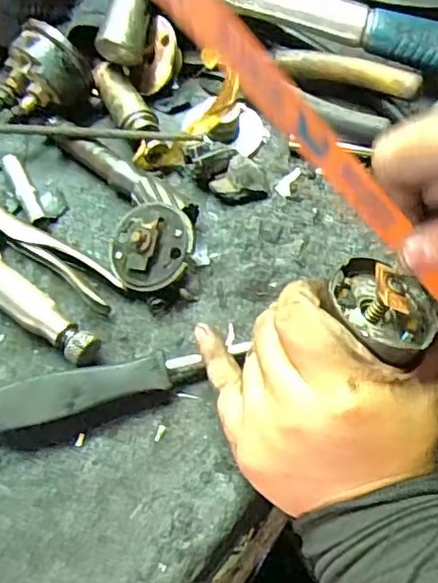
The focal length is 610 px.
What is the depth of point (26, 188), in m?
0.345
